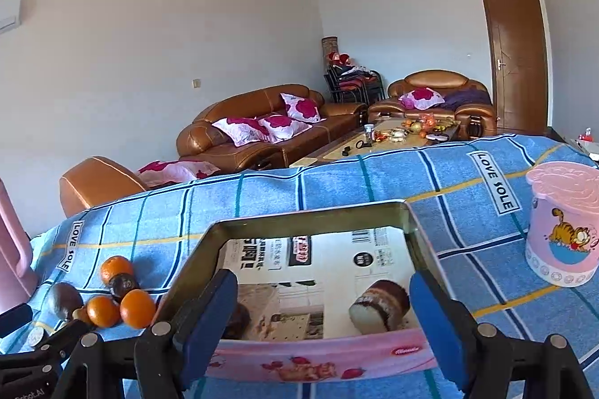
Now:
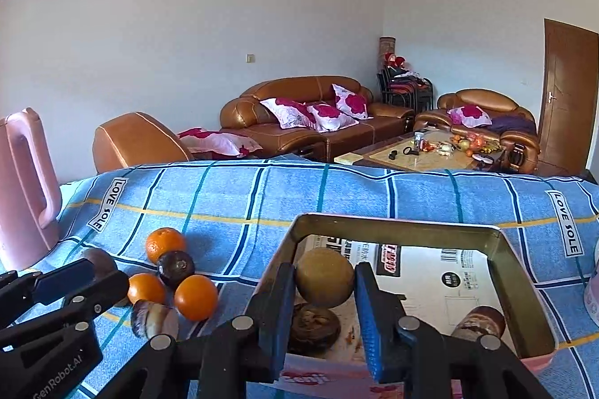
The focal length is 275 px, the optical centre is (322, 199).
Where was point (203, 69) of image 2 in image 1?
[152, 103]
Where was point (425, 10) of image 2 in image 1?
[362, 3]
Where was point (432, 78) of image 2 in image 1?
[379, 69]
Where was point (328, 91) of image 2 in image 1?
[278, 101]
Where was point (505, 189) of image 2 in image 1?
[419, 161]
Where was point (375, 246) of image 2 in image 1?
[287, 240]
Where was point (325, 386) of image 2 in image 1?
[227, 366]
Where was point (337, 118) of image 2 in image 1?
[289, 126]
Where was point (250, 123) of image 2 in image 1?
[206, 147]
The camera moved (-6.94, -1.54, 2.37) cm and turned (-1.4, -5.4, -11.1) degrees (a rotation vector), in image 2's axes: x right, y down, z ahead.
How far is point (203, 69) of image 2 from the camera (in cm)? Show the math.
Match in image 1: (152, 103)
Lens distortion: too large to triangulate
Estimated depth ≈ 213.0 cm
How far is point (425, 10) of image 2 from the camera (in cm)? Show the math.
Match in image 1: (362, 3)
Lens distortion: too large to triangulate
Estimated depth ≈ 331.8 cm
